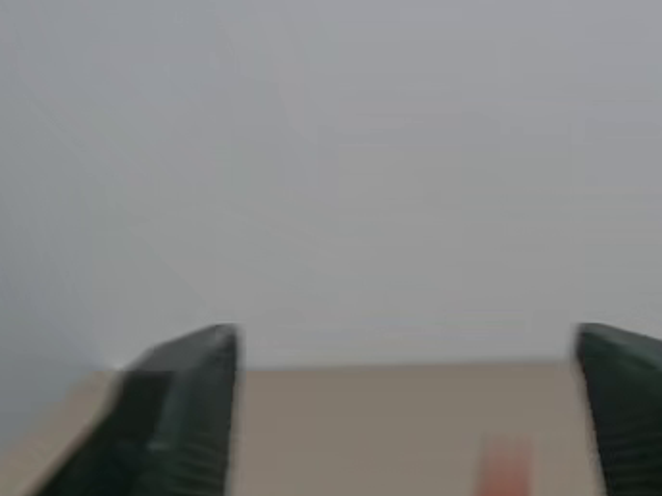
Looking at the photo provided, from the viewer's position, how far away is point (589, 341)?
0.096 metres

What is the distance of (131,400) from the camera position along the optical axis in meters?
0.074

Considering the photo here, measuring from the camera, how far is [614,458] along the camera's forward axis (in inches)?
3.46

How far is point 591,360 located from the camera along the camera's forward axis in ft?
0.311

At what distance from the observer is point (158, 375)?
0.253 feet
